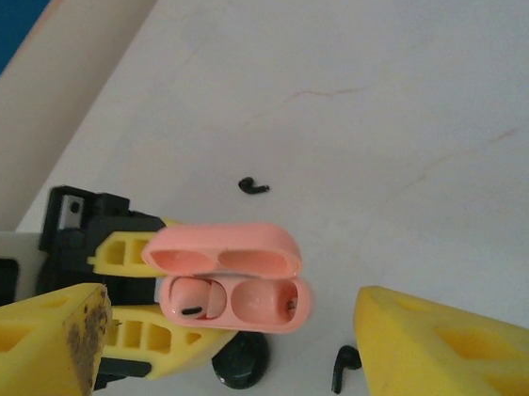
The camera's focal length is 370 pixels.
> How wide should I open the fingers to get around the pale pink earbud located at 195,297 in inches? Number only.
0.6
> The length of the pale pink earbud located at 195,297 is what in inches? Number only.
0.9
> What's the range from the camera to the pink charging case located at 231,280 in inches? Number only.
5.4
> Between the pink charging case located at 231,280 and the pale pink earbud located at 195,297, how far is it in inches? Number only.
0.6
